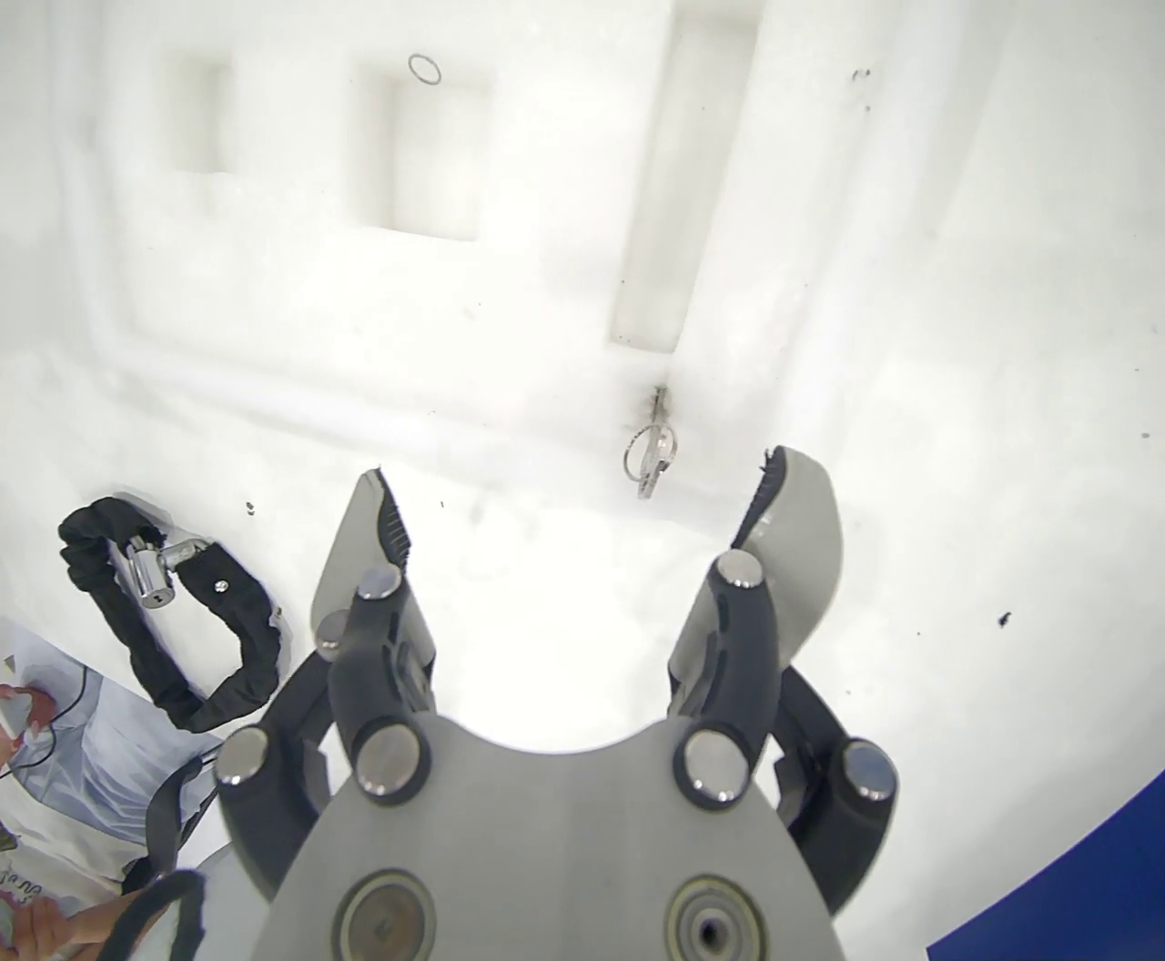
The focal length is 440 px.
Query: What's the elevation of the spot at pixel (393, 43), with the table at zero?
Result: 1.2 inches
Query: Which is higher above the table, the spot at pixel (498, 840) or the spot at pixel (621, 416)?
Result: The spot at pixel (498, 840)
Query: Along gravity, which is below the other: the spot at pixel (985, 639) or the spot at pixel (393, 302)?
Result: The spot at pixel (985, 639)
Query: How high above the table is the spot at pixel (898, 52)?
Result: 1.4 inches
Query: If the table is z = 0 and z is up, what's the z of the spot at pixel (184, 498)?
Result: 0.0 inches
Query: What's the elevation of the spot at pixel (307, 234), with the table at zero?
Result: 1.3 inches
